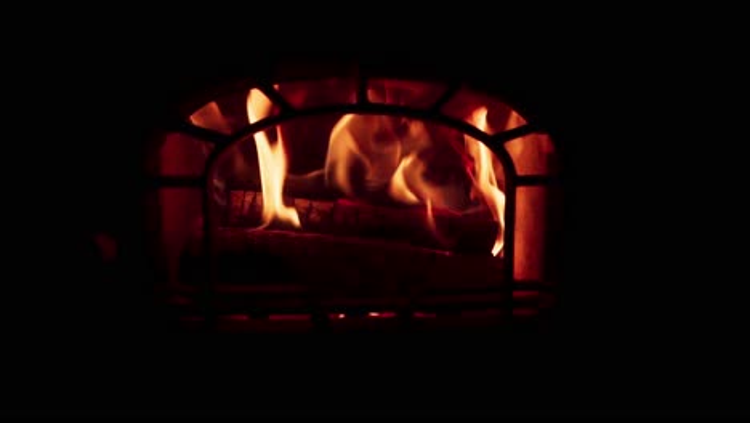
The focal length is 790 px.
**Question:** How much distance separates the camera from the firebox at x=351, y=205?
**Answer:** It's roughly 98.6 cm from the lens.

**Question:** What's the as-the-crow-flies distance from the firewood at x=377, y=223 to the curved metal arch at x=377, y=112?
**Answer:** Around 15.6 cm, point to point.

